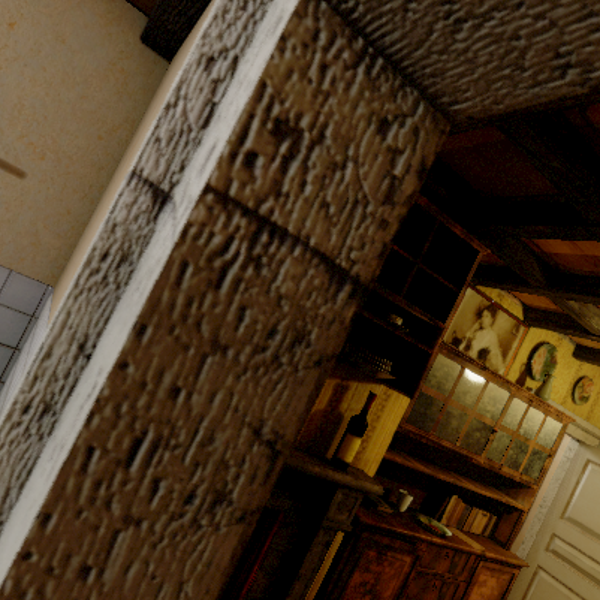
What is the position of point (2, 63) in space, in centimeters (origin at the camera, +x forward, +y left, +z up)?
(237, 137, 108)

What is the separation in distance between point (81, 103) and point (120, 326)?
7.94 feet

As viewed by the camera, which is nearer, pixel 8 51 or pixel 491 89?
pixel 491 89

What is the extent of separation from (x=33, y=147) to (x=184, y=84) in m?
2.25

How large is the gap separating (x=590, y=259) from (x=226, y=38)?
2.70 m

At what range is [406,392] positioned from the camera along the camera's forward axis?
8.59ft

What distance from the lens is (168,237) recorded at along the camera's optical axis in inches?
20.0

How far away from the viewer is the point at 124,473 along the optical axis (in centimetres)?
48

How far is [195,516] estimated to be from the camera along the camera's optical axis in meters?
0.52

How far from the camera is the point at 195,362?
49 cm

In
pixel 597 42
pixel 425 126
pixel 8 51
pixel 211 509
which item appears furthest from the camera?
pixel 8 51

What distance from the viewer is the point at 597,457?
4673mm

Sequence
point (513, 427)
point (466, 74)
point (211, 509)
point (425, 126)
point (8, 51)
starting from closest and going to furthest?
point (466, 74) < point (211, 509) < point (425, 126) < point (8, 51) < point (513, 427)

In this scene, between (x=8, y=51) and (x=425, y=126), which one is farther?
(x=8, y=51)

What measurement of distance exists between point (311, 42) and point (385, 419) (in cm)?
267

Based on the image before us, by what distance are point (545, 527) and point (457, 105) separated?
553 centimetres

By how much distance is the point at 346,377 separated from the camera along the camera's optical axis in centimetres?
274

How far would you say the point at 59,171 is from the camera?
8.28ft

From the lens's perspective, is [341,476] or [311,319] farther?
[341,476]

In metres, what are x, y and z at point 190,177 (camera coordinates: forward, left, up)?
(0.55, 0.12, 0.14)

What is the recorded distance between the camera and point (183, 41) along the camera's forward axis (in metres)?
2.47

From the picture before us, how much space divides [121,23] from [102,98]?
0.38m

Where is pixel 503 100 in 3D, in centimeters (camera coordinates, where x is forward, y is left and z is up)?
(50, -21, 20)
